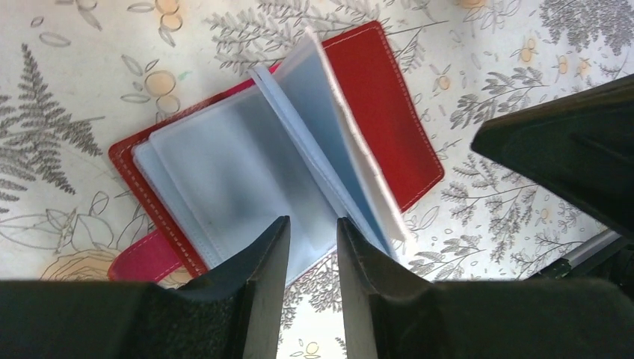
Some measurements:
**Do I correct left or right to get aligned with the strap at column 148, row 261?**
Left.

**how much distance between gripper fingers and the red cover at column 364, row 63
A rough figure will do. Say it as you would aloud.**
Four inches.

